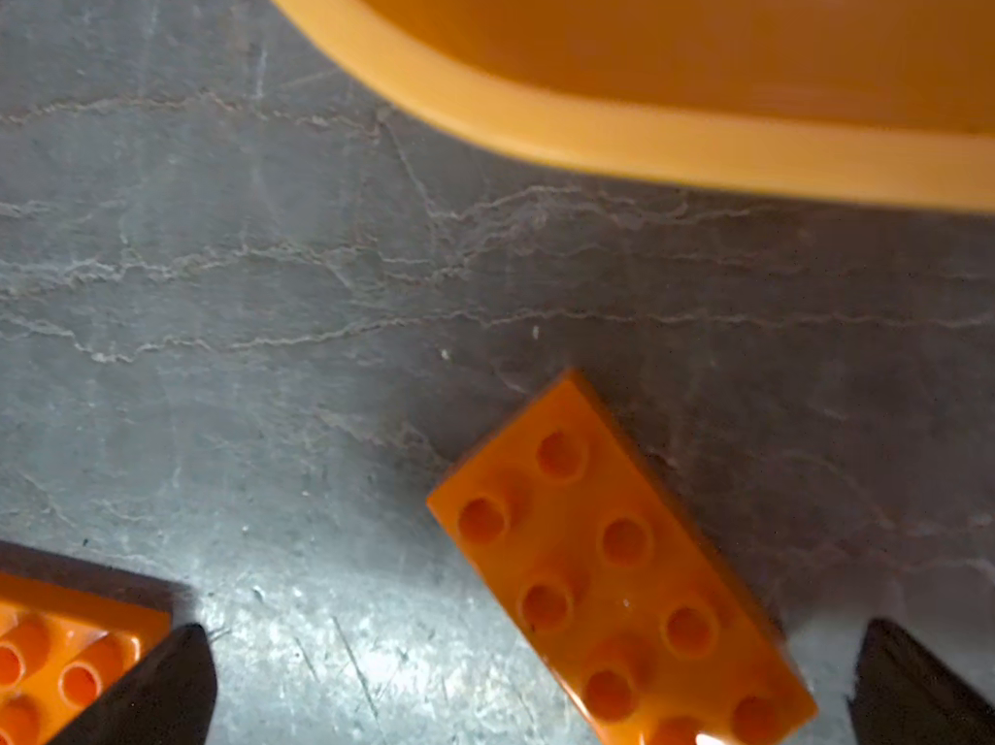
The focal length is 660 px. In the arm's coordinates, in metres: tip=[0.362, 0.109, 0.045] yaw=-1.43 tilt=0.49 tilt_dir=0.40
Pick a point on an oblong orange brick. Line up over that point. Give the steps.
Oblong orange brick: pixel (622, 595)
Going straight down, the gripper lands at: (525, 628)
Error right in the picture ≈ 0.016 m
Error up in the picture ≈ 0.005 m
Picture right, in the arm's axes = (cos(yaw), sin(yaw)) = (cos(-1.43), sin(-1.43)) = (0.140, -0.990)
Picture up, in the arm's axes = (-sin(yaw), cos(yaw)) = (0.990, 0.140)
Move = error right * picture right + error up * picture up = 0.016 * (0.140, -0.990) + 0.005 * (0.990, 0.140) = (0.007, -0.015) m
Goal = tip + move = (0.362, 0.109) + (0.007, -0.015) = (0.369, 0.094) m
Distance to move = sqrt(0.007^2 + (-0.015)^2) = 0.017 m
Lined up before the move (within 0.02 m)? 0.017 < 0.02, so yes
